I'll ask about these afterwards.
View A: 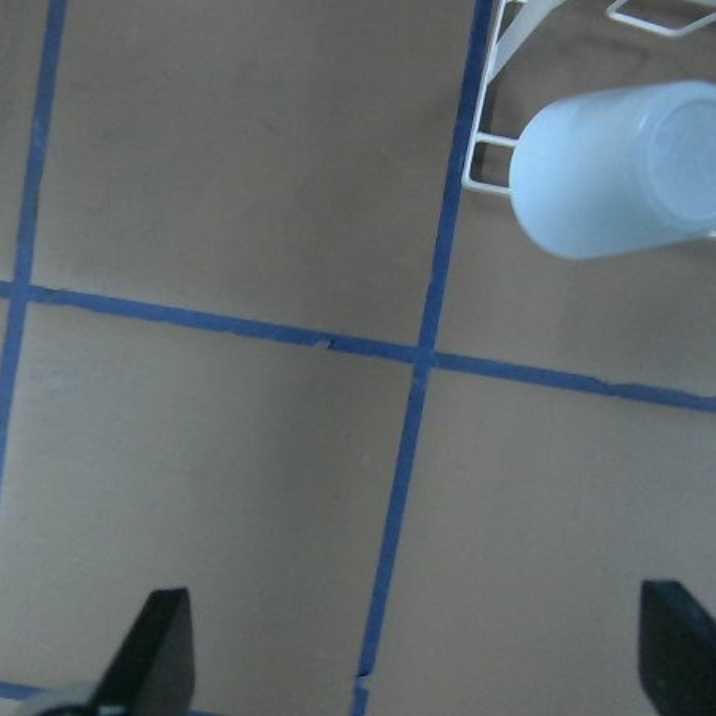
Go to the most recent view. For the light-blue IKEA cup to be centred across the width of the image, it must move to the left.
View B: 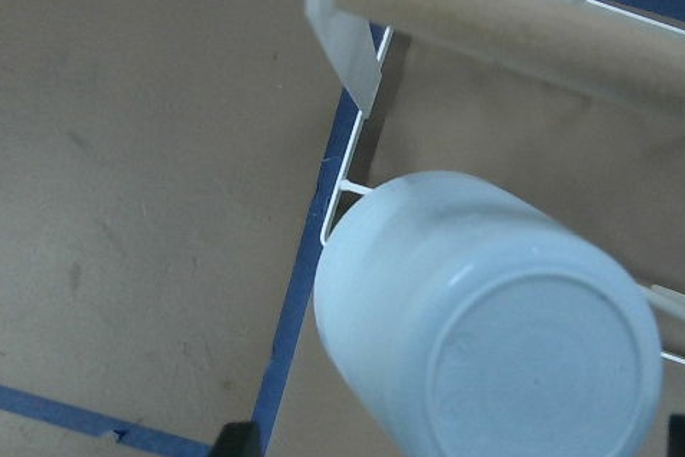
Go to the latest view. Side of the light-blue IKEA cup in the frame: right.
